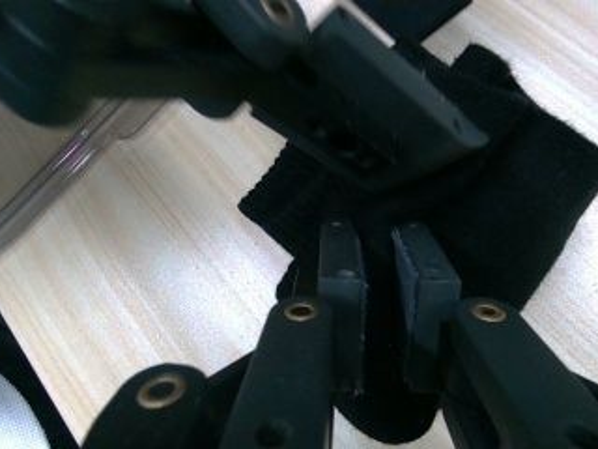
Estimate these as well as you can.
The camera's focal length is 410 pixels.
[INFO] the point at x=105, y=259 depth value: 164 millimeters
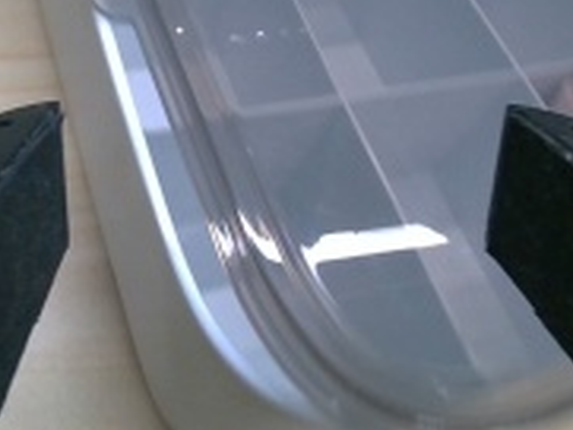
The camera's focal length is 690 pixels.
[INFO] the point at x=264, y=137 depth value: 175 millimeters
